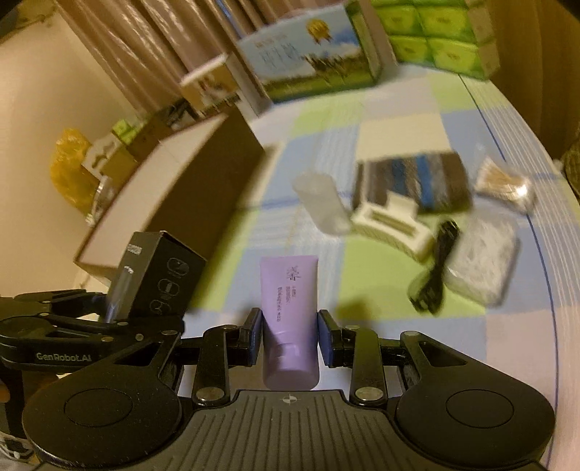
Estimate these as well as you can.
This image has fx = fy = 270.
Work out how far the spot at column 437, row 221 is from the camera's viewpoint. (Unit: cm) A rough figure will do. 27 centimetres
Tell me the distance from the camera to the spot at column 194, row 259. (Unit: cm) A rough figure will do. 19 centimetres
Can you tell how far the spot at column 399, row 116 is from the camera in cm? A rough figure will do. 40 centimetres
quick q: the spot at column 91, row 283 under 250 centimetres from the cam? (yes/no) yes
